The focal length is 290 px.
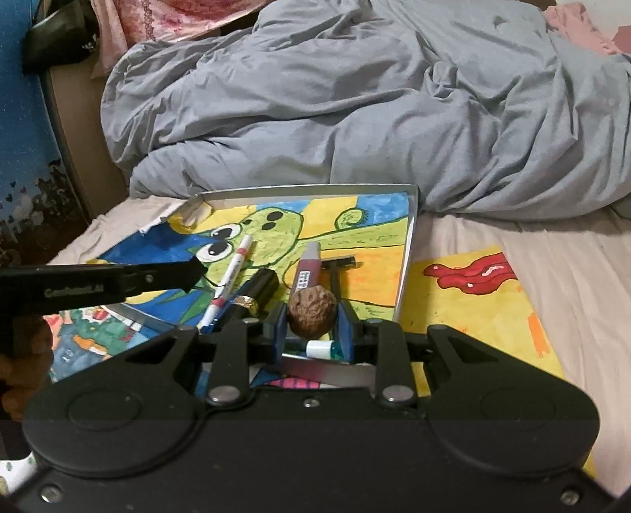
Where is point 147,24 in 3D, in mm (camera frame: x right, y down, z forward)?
(-689, -898, 825)

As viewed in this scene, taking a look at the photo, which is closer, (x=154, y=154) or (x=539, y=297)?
(x=539, y=297)

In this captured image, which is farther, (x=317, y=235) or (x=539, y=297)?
(x=317, y=235)

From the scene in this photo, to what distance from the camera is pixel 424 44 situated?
0.392 meters

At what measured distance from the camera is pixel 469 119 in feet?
0.940

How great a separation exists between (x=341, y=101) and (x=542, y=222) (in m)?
0.312

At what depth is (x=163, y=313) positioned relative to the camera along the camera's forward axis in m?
0.274

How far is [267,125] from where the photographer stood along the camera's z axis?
43.2 centimetres

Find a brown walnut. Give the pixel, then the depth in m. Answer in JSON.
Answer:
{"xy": [312, 312], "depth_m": 0.132}

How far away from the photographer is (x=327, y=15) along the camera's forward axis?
18.64 inches

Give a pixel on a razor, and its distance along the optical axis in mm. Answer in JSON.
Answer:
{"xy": [337, 268], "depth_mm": 269}

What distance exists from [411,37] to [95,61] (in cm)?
123.0

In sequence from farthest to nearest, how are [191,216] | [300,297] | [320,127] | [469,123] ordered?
[191,216]
[320,127]
[469,123]
[300,297]

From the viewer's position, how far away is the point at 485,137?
285mm

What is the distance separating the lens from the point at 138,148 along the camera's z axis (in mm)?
645

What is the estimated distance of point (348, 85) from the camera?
394 mm

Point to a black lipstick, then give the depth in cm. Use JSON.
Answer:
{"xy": [256, 294], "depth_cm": 25.0}

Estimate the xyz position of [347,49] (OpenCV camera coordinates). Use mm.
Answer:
(55, -306, 398)

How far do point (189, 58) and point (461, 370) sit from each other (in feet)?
2.818

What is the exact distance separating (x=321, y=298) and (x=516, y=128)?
0.296 metres
